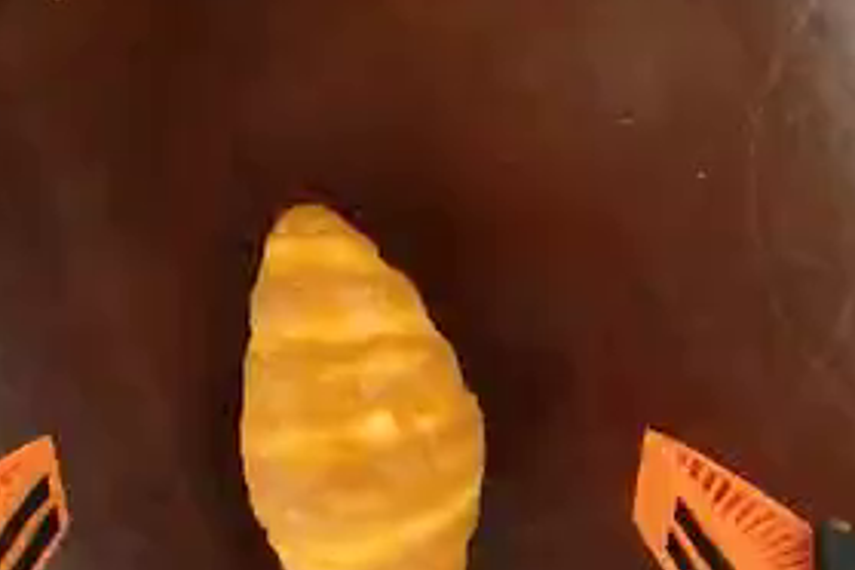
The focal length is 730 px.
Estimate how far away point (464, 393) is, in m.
0.206
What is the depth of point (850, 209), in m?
0.211
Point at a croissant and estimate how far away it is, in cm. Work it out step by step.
Pixel: (363, 421)
Edges: (242, 443), (484, 463)
Size in pixels = sqrt((484 - 242)**2 + (463 - 443)**2) = 243 px
Actual size ~ 6.6 cm
Distance = focal length * actual size / size in pixels = 730 * 6.6 / 243 = 19.8 cm
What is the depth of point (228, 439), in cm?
23.6
